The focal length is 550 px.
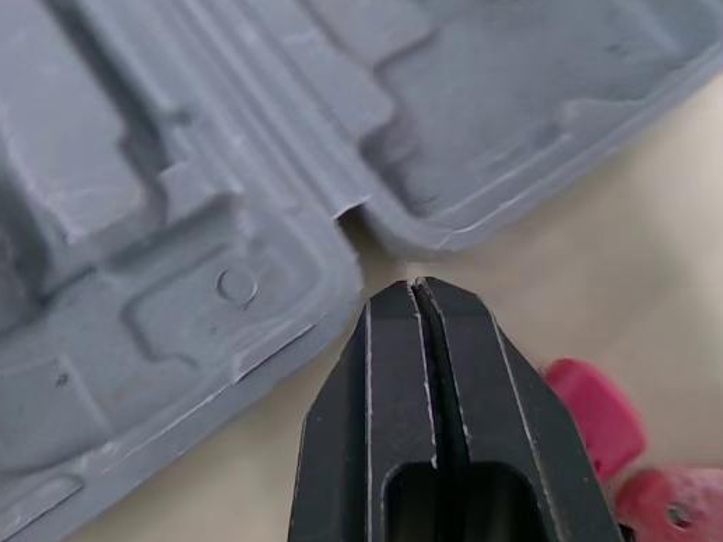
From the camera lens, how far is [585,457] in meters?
0.059

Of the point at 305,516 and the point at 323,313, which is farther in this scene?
the point at 323,313

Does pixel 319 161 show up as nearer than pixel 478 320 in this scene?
No

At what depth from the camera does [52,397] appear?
0.100 meters

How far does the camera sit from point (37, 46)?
0.378 feet

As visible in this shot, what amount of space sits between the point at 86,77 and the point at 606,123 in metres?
0.124

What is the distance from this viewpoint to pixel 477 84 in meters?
0.140

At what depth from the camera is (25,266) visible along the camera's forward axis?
0.106 m

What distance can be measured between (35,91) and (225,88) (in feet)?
0.126

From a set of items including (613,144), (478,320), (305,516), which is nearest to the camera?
(305,516)

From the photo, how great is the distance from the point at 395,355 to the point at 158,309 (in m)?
0.058

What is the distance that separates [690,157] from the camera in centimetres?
14.6

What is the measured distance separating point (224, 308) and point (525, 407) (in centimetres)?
6.5

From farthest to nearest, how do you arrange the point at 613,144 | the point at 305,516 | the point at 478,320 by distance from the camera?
the point at 613,144
the point at 478,320
the point at 305,516

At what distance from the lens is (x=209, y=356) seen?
103 millimetres

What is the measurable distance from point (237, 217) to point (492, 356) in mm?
65

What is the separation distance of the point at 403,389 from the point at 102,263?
0.235 feet

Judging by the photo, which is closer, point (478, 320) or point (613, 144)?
point (478, 320)

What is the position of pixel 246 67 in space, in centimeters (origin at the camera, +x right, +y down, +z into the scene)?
(-2.5, -4.4, 11.8)

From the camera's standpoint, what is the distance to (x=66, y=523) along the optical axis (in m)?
0.087

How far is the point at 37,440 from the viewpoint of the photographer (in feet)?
0.314

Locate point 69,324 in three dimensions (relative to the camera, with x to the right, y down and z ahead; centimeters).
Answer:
(-5.6, 1.0, 10.5)

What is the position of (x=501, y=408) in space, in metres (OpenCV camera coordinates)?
(0.016, 0.016, 0.062)
